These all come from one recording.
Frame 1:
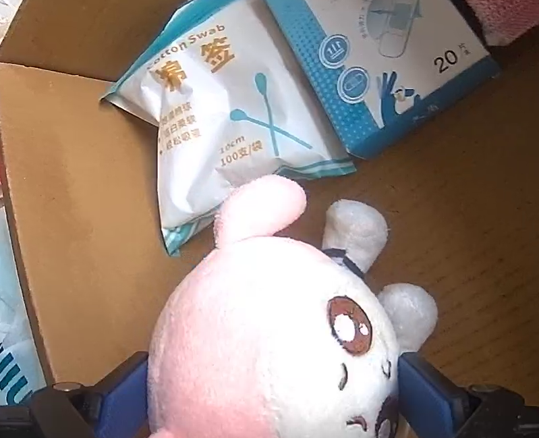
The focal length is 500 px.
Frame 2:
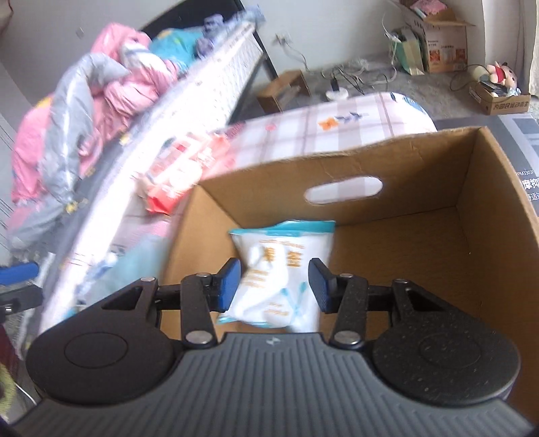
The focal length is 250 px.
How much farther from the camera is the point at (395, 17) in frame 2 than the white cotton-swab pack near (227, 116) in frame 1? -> 89.0 cm
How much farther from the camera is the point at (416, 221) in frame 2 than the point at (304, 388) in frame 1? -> 13.3 cm
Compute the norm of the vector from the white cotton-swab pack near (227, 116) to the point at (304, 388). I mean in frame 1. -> ~15.3 cm
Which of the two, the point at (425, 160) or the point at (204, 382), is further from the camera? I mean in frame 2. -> The point at (425, 160)
